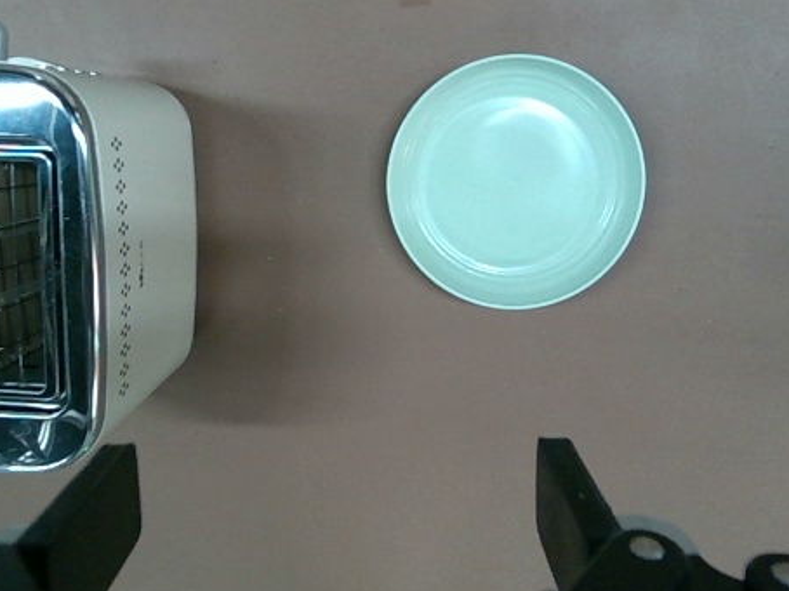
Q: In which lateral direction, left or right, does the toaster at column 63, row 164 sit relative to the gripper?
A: left
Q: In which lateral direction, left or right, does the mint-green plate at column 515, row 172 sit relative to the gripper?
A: right
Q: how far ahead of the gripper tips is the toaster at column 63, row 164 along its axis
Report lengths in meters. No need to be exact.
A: roughly 0.22 m
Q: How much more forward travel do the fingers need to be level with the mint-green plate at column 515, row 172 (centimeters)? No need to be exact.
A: roughly 38 cm
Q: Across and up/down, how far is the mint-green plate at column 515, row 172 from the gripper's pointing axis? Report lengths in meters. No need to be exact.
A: right by 0.11 m / up by 0.05 m
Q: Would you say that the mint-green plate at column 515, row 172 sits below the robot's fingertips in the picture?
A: no
